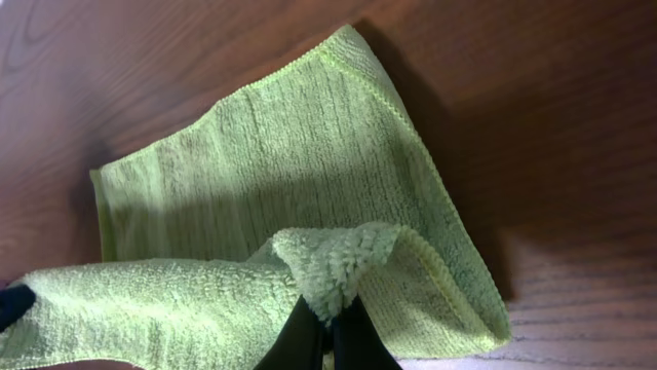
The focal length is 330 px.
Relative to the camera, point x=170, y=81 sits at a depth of 24.4 centimetres.
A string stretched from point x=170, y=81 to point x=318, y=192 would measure 15.7 centimetres.
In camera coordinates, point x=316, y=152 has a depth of 16.6 centimetres.
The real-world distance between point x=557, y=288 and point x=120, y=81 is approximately 33.4 centimetres.
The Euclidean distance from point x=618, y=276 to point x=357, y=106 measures 11.4 centimetres.
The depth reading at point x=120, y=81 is 28.6 centimetres.
